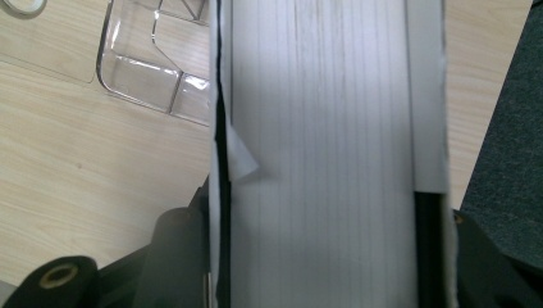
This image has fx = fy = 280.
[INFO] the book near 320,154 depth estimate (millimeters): 68
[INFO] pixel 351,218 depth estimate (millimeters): 67
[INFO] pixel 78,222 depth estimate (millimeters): 303
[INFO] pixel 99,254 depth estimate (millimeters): 302
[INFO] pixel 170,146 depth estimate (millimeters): 295
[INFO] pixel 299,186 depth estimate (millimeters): 68
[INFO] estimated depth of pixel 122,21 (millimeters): 294
